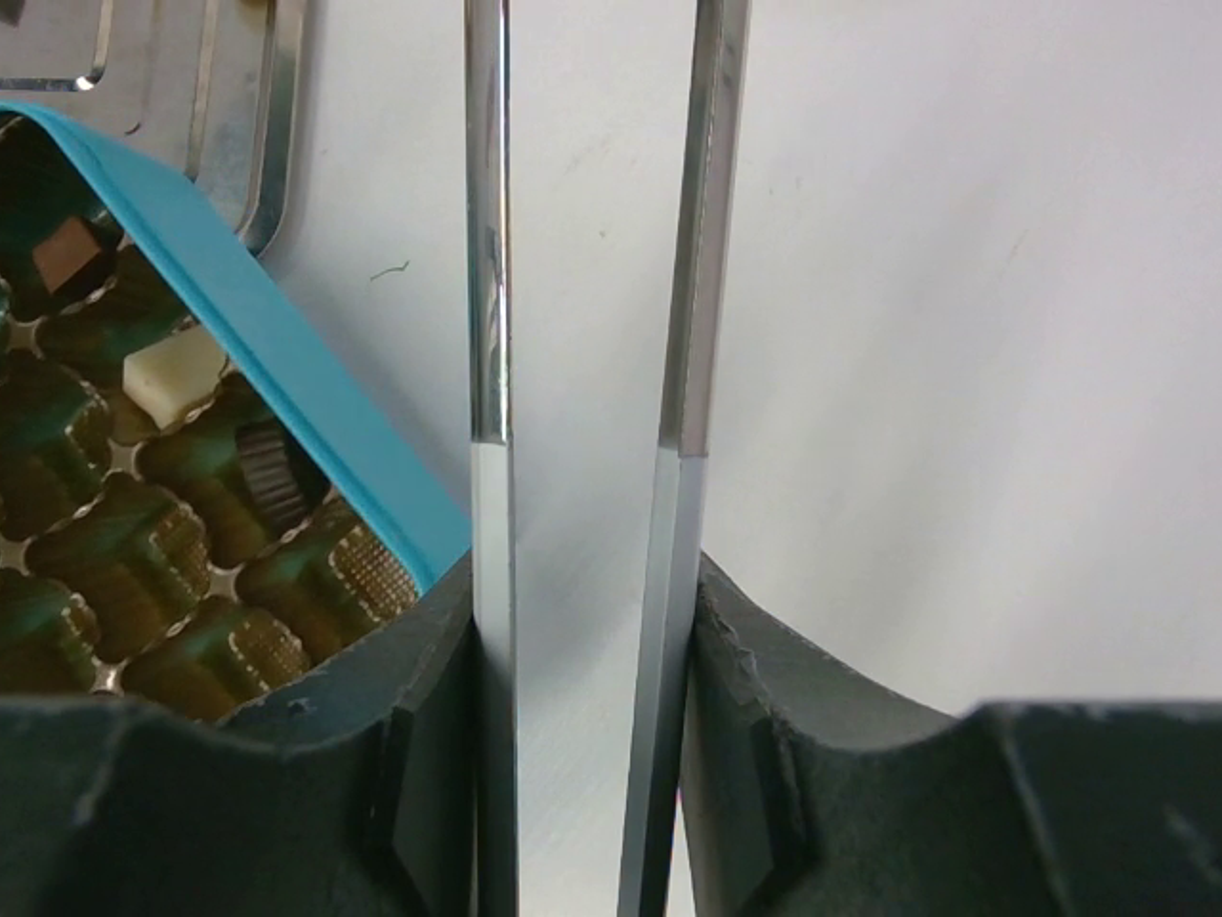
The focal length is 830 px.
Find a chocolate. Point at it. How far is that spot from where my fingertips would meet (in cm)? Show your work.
Where the fingertips would meet: at (584, 554), depth ≈ 15.0 cm
Chocolate: at (71, 256), depth ≈ 22.9 cm
Ahead = object depth − fingertip depth = 22.9 − 15.0 = 7.9 cm
Right of the fingertips ≈ -14.4 cm
Down from the fingertips ≈ -7.4 cm
Straight-line distance = √(ahead² + right² + down²) = √(7.9² + (-14.4)² + (-7.4)²) = 18.0 cm
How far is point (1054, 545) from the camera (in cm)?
30.6
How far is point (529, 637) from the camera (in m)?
0.303
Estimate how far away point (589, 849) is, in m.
0.291
